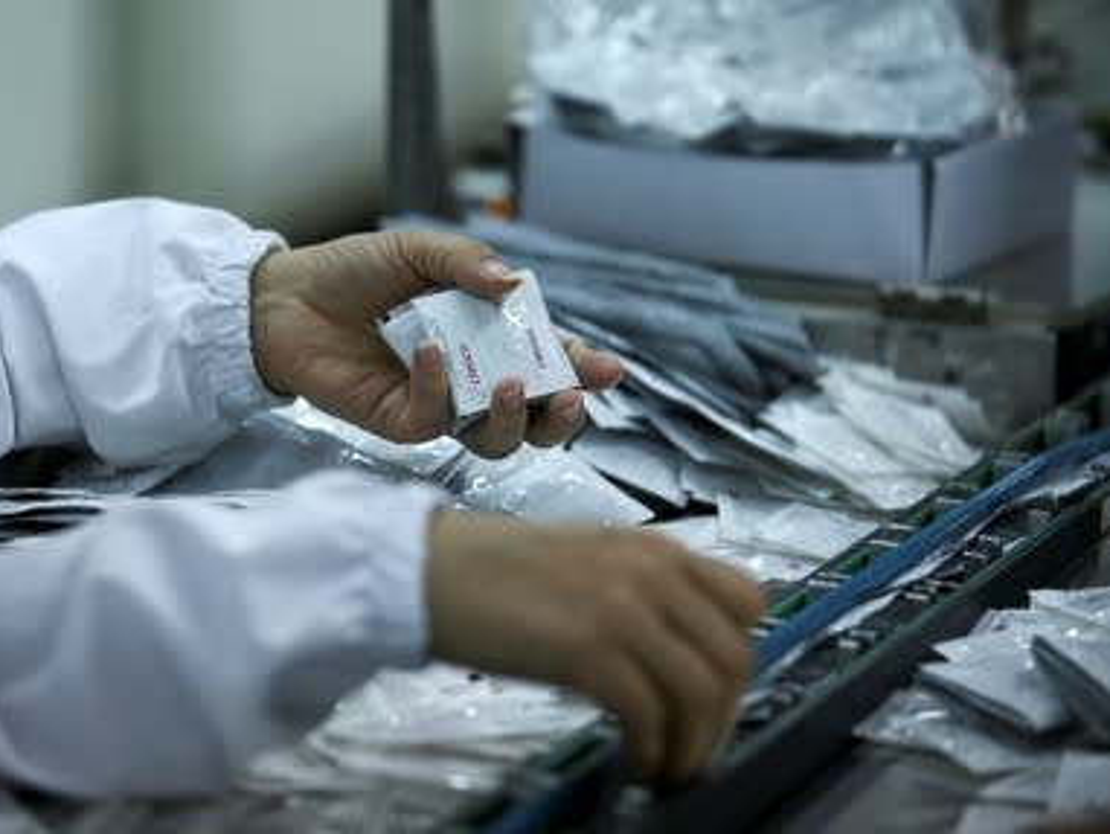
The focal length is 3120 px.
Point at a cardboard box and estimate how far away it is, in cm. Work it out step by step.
Position in the image: (809, 204)
Endpoints: (518, 199), (1070, 210)
Size in the image = √((1070 − 518)² + (210 − 199)²) = 552 px
True size ≈ 36.0 cm
Depth = focal length × true size ÷ size in the image = 3120 × 36.0 ÷ 552 = 203.5 cm
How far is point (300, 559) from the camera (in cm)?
118.8
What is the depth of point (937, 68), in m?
2.017
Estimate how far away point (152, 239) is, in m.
1.579
